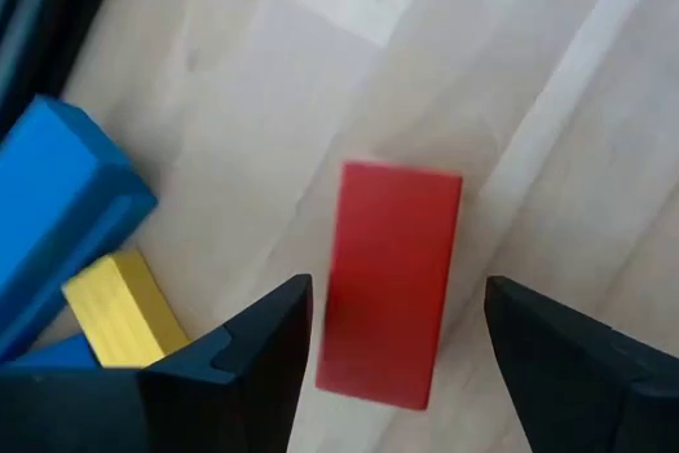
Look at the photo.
> Is the red block at (x=389, y=284)'s width bigger than 5 cm? Reply YES or NO.
NO
> how long is the thing, the red block at (x=389, y=284)
Measure in centimetres.
~6.0 cm
> Find the real distance, not the image one, between the red block at (x=389, y=284) and the blue block at (x=30, y=221). Measure in centimetres.
~10.8 cm
